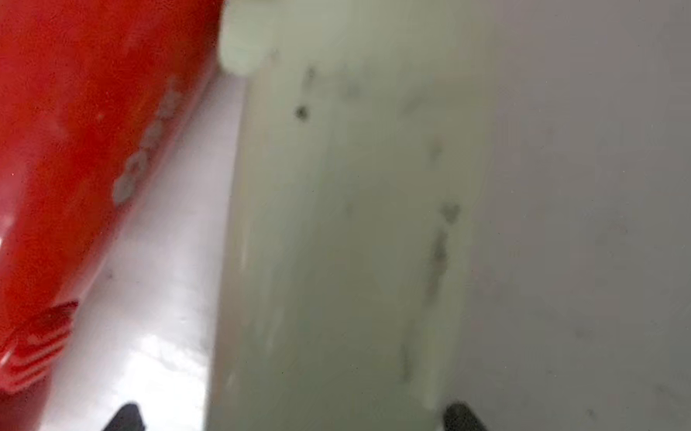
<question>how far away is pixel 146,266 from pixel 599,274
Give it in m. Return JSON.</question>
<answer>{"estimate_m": 0.086}</answer>
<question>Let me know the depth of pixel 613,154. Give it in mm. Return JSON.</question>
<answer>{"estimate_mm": 92}</answer>
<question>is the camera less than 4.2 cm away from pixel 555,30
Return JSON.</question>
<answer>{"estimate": false}</answer>
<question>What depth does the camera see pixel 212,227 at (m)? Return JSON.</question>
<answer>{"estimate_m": 0.105}</answer>
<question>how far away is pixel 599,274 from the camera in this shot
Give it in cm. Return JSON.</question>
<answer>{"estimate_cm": 9.8}</answer>
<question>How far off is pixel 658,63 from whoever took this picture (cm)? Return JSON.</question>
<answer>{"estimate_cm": 8.8}</answer>
